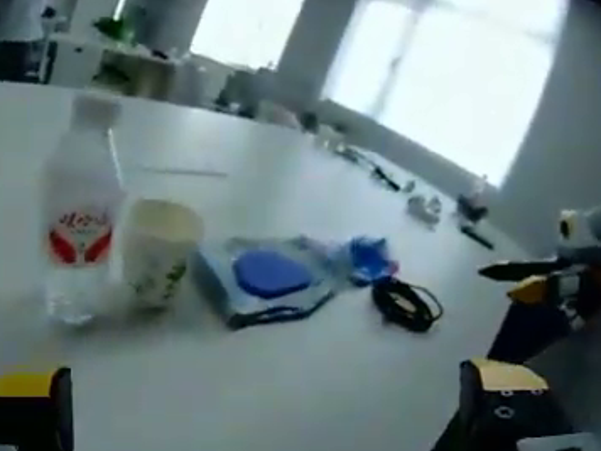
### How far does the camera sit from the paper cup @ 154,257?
That's 0.272m.

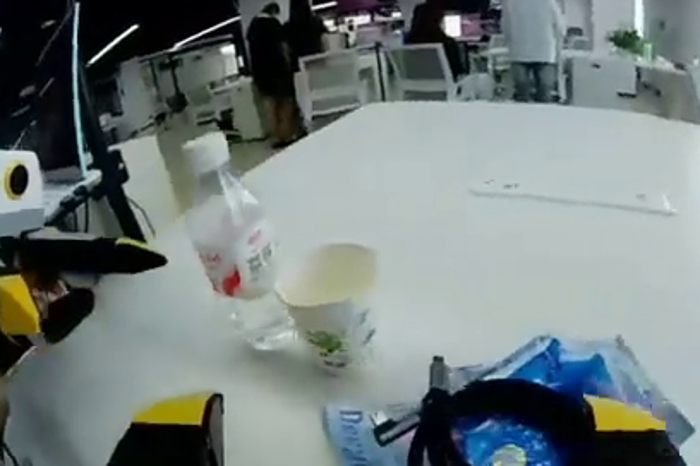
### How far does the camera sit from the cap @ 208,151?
That's 0.210m.

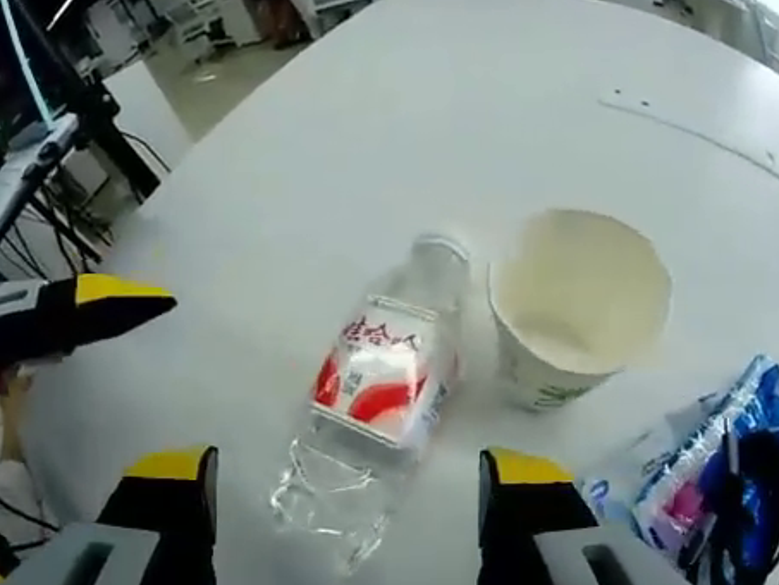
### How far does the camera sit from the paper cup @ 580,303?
That's 0.145m.

